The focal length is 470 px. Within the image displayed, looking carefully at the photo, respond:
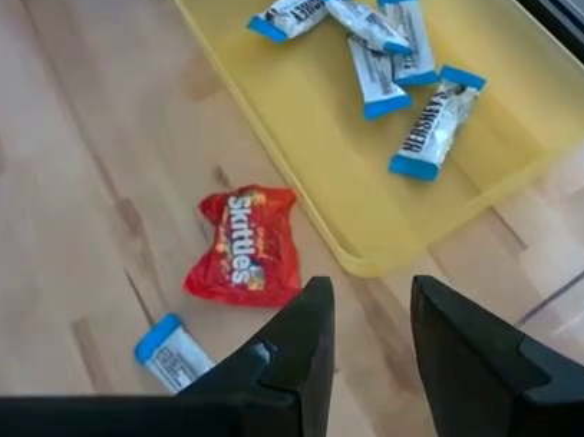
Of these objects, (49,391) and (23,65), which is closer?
(49,391)

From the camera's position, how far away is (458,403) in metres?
0.075

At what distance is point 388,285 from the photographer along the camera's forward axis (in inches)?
11.43

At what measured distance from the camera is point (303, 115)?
1.135ft

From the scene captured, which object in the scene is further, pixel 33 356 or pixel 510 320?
pixel 33 356

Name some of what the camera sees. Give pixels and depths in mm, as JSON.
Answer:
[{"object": "red packet", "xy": [241, 247], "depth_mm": 295}]

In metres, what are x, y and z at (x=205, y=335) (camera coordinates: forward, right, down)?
(0.292, -0.052, 0.072)

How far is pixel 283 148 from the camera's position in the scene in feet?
1.108

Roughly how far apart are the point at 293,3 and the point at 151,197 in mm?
185

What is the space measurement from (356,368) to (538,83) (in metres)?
0.245

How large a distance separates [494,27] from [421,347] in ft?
1.112

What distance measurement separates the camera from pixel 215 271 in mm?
290

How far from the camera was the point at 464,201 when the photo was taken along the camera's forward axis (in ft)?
1.002

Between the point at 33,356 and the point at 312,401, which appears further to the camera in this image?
the point at 33,356

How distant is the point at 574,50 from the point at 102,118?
0.361 m

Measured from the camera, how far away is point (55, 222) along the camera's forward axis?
0.334 metres

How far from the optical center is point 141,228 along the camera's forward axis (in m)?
0.325

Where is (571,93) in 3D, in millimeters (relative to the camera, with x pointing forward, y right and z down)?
(280, 178, -80)
